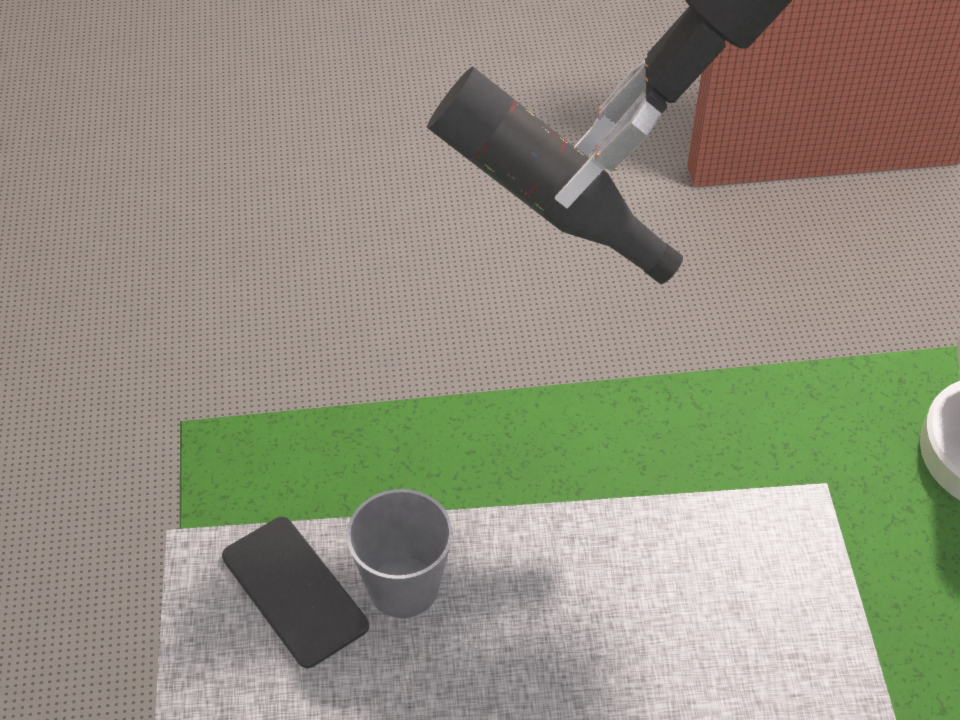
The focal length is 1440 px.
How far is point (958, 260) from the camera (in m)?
2.48
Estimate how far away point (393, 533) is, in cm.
124.2
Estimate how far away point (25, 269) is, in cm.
246.1
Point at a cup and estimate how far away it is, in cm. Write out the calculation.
Pixel: (400, 548)
Edges: (379, 610), (411, 490)
Size in pixels = √((411 - 379)² + (610 - 490)²) = 124 px
Actual size ≈ 10.5 cm
Depth = focal length × actual size / size in pixels = 1440 × 10.5 / 124 = 121.9 cm
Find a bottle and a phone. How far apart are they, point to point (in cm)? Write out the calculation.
Bottle: at (544, 171), depth ≈ 112.6 cm
Phone: at (295, 592), depth ≈ 123.6 cm
Offset across the image ≈ 40.5 cm
Depth offset = 123.6 - 112.6 = 11.0 cm
Total distance = √(offset across the image² + depth offset²) = √(40.5² + 11.0²) = 42.0 cm
